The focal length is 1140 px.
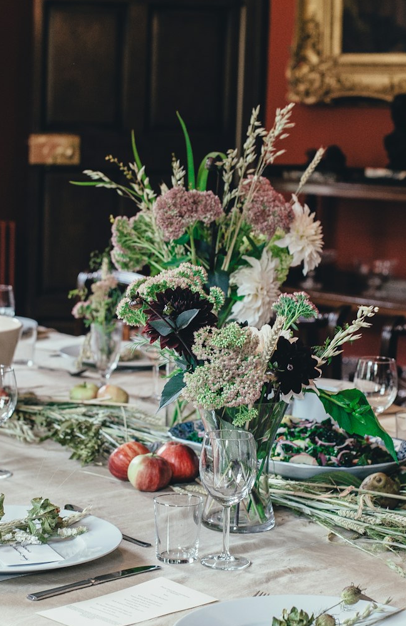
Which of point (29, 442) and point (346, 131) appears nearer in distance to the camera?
point (29, 442)

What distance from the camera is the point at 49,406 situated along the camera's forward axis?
2.27 meters

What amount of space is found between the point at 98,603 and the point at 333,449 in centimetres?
63

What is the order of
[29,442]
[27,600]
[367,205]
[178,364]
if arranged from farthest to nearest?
[367,205] > [29,442] > [178,364] > [27,600]

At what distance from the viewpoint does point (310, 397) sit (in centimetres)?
227

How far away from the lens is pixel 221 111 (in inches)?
206

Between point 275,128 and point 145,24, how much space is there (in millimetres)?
3484

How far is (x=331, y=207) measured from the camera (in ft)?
16.3

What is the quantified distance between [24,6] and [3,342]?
3.56 m

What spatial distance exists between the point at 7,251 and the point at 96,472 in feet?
12.3

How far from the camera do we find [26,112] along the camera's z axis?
222 inches

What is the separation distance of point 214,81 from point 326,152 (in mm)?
842

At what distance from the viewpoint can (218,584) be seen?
1.43 metres

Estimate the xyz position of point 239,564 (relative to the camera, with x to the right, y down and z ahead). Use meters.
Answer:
(0.05, 0.33, 1.50)

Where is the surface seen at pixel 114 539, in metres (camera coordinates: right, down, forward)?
(-0.12, 0.30, 1.52)

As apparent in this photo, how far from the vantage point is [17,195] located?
5.73 meters

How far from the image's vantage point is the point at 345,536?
5.37 ft

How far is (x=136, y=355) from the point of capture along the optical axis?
3.05 meters

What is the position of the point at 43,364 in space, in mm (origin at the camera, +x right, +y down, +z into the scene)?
(-397, 128, 2856)

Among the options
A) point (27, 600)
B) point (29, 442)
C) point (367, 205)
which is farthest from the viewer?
point (367, 205)

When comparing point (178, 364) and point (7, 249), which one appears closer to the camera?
point (178, 364)

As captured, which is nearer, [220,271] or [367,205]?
[220,271]

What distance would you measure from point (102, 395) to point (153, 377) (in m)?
0.36
